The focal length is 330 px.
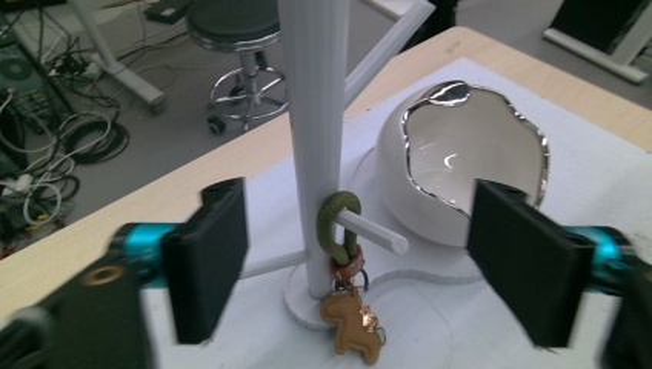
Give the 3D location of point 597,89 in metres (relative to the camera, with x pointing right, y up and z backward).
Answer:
(0.388, 0.136, -0.474)

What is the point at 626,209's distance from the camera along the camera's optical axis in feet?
1.07

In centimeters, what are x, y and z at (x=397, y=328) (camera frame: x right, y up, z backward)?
(5.5, -11.2, -25.9)

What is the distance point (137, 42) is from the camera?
5.701ft

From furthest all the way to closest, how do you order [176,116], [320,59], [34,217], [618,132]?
[176,116] → [34,217] → [618,132] → [320,59]

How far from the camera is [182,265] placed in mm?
71

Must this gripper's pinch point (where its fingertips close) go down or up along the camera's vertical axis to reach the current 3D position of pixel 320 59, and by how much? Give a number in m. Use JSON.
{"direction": "up", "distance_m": 0.044}

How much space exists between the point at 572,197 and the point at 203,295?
14.97 inches

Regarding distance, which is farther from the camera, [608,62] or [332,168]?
[608,62]

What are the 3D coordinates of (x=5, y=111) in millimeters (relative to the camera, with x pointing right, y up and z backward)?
(-1169, 267, -1210)

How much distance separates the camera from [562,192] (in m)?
0.34

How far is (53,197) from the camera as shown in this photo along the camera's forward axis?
112.9 cm

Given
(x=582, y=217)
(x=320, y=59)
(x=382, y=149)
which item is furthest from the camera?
(x=582, y=217)

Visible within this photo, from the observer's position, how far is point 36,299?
0.933 ft

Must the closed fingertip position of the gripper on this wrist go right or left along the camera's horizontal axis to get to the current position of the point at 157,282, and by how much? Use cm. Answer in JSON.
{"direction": "left", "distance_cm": 4.7}

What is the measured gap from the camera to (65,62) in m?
1.54

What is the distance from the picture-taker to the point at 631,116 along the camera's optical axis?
0.44 metres

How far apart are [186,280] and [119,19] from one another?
2.36 meters

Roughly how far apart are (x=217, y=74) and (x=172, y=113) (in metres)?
0.30

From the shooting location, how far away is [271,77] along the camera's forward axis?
1.43 m

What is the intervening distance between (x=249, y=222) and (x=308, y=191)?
182 mm

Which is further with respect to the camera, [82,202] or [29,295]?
[82,202]

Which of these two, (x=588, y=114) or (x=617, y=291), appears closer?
(x=617, y=291)

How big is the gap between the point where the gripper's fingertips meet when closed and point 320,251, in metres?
0.09

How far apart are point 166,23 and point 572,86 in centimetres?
201.2

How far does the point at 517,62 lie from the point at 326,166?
20.24 inches

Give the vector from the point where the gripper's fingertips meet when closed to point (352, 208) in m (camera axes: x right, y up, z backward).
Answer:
(0.003, -0.004, -0.045)
